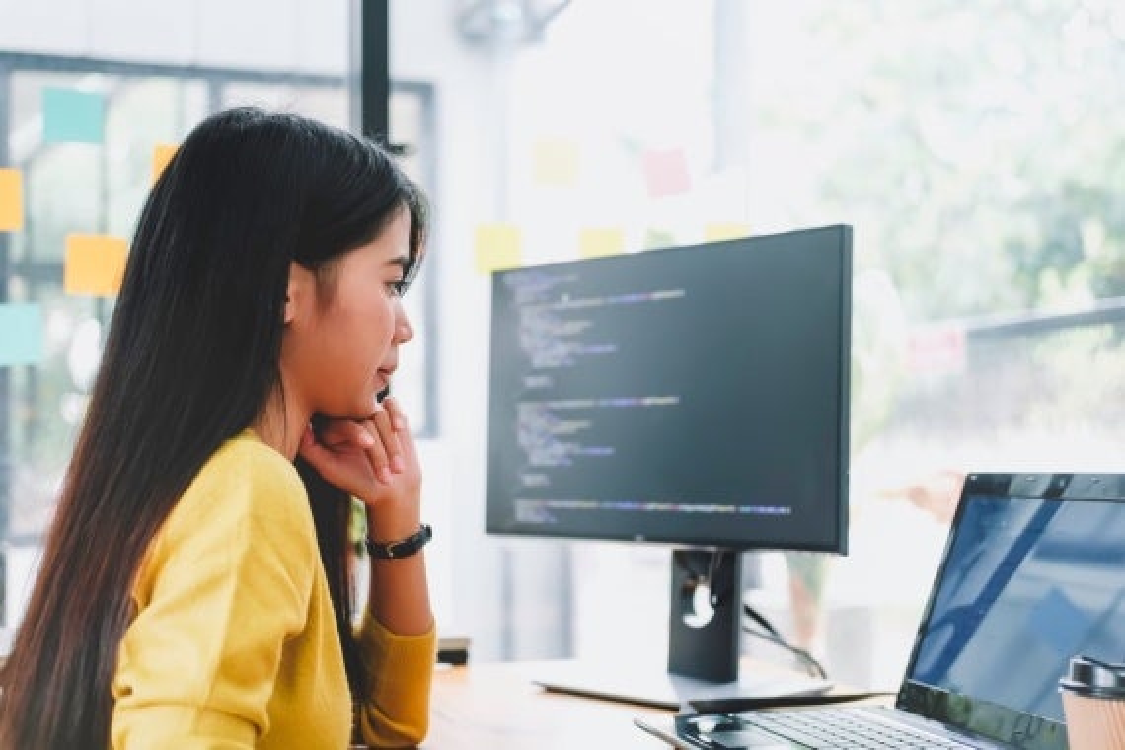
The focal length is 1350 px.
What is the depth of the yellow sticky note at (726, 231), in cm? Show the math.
Edges: (704, 232), (749, 228)
True span ≈ 7.4 cm
Span in the image = √((749 − 704)² + (232 − 228)²) = 45 px
Distance = focal length × true span / span in the image = 1350 × 7.4 / 45 = 222.0 cm
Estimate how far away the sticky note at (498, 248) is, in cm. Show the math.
Edges: (489, 223), (489, 273)
True span ≈ 8.0 cm
Span in the image = 273 − 223 = 50 px
Distance = focal length × true span / span in the image = 1350 × 8.0 / 50 = 216.0 cm
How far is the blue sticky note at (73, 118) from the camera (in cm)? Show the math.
Edges: (41, 113), (105, 113)
True span ≈ 9.2 cm
Span in the image = 105 − 41 = 64 px
Distance = focal length × true span / span in the image = 1350 × 9.2 / 64 = 194.1 cm
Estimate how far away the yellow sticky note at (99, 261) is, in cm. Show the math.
Edges: (63, 265), (125, 265)
True span ≈ 8.8 cm
Span in the image = 125 − 63 = 62 px
Distance = focal length × true span / span in the image = 1350 × 8.8 / 62 = 191.6 cm
